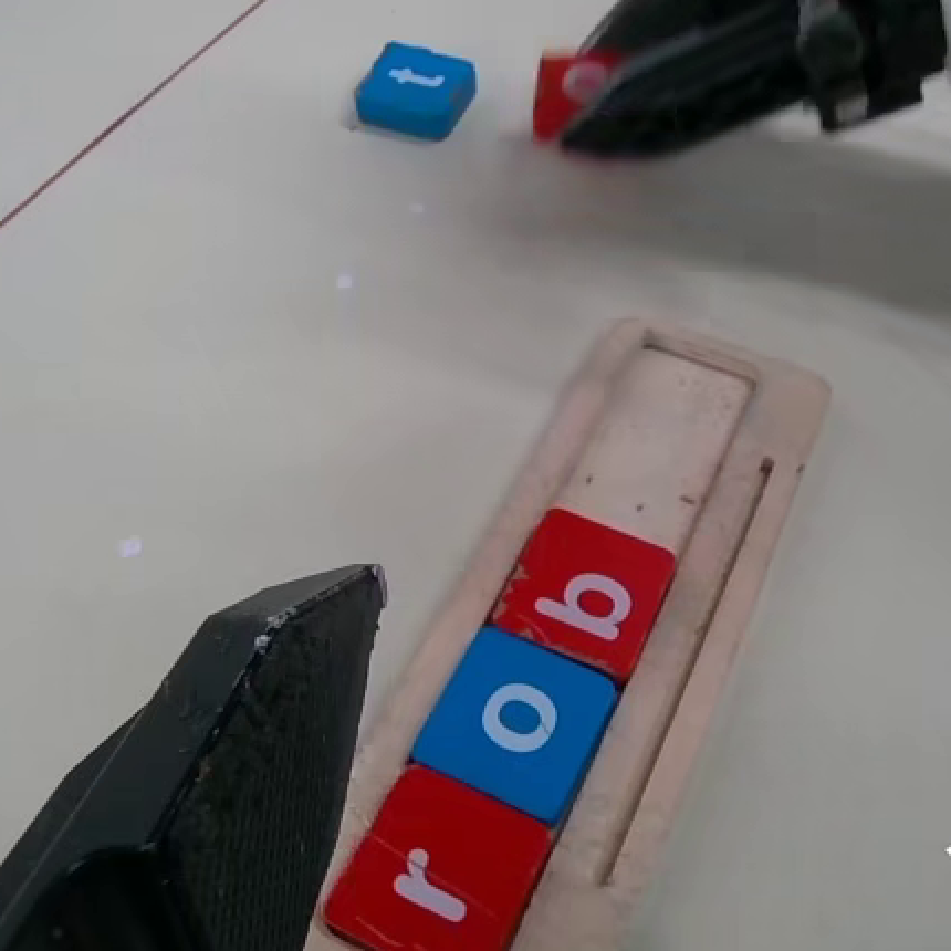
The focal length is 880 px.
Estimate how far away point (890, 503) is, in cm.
20.8
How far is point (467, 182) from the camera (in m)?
0.260
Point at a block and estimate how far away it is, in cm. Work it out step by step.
Pixel: (518, 719)
Edges: (445, 688), (591, 757)
Size in the image = √((591 − 445)² + (757 − 688)²) = 161 px
Real size ≈ 3.1 cm
Distance from the camera = focal length × real size / size in the image = 880 × 3.1 / 161 = 16.9 cm
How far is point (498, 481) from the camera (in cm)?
20.7
